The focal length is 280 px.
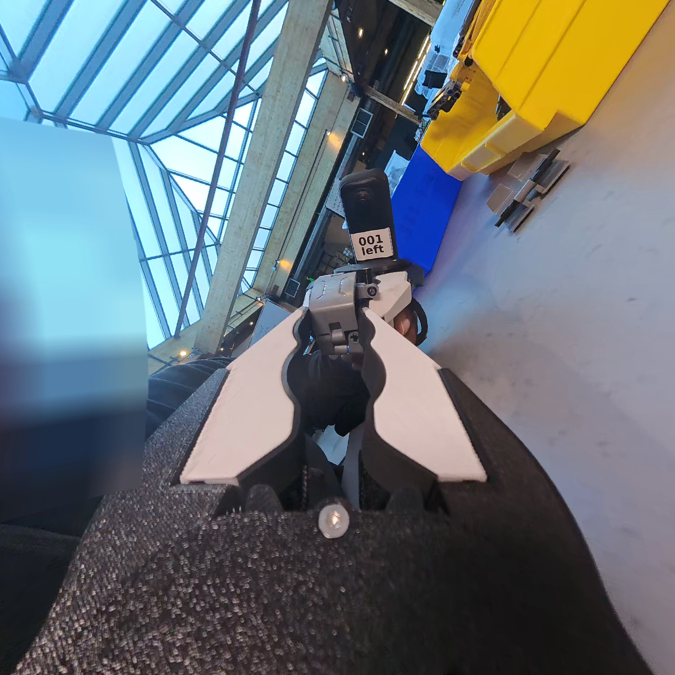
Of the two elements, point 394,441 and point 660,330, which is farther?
point 660,330

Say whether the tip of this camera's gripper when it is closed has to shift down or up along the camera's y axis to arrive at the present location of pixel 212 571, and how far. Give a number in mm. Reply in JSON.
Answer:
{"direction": "down", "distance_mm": 52}

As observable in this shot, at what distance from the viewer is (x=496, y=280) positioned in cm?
22.9

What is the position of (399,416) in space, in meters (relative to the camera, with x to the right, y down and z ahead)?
(0.017, 0.021, 0.077)

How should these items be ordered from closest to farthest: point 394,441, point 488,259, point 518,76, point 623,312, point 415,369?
point 394,441, point 415,369, point 623,312, point 518,76, point 488,259

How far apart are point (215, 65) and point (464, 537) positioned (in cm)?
705.7

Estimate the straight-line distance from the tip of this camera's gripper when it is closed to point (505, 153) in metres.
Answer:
0.252

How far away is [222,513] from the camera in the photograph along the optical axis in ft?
0.185

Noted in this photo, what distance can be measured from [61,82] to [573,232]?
5749mm

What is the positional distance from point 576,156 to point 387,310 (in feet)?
0.606

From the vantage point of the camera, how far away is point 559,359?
13.4 centimetres

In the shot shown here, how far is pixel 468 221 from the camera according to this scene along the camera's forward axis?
375mm

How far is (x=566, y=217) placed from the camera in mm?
181

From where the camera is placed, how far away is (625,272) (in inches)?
4.86

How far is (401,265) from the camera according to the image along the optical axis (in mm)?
250

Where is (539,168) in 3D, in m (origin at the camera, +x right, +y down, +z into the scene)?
(0.157, -0.132, 0.220)

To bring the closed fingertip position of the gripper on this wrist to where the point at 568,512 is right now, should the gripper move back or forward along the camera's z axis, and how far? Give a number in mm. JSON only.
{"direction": "back", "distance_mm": 96}

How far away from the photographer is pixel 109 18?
3.430 m

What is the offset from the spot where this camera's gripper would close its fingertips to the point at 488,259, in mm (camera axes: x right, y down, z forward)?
(139, -57, 107)

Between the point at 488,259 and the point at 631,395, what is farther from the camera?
the point at 488,259

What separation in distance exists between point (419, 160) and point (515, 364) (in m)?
0.466

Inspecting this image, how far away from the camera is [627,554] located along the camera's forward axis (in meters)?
0.081

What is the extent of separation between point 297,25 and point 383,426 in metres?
5.891

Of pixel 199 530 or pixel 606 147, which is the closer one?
pixel 199 530

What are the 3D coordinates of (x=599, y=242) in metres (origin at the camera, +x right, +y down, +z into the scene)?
(0.135, -0.049, 0.146)

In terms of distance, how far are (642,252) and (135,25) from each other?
6.035m

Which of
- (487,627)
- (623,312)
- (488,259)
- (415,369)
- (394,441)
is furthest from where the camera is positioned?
(488,259)
